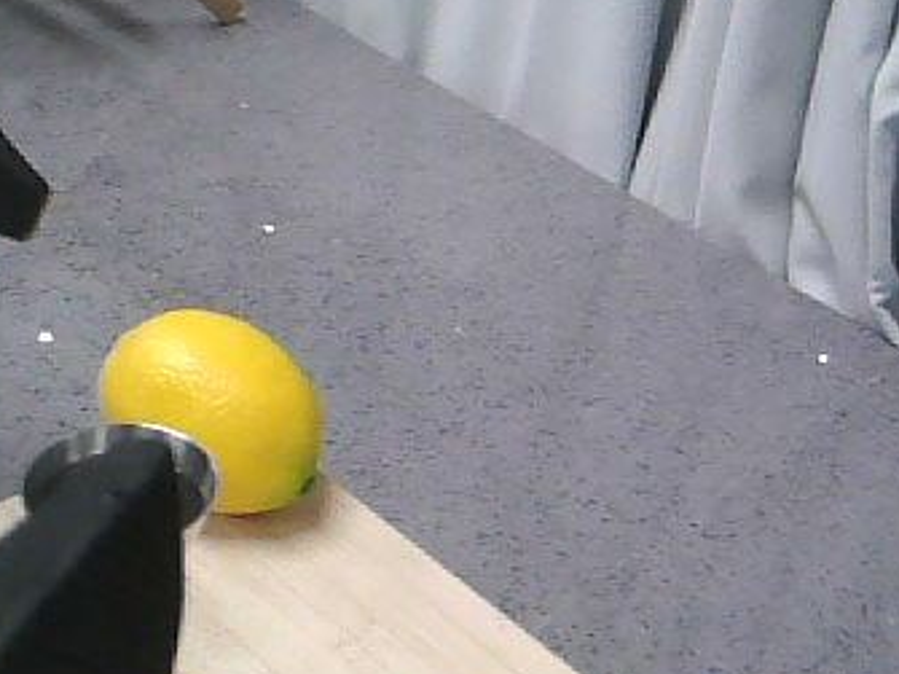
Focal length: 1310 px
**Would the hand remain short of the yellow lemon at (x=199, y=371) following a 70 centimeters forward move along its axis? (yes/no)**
no

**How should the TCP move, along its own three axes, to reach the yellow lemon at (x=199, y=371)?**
Move 12.9 centimeters left, 15.7 centimeters down and 30.8 centimeters forward.

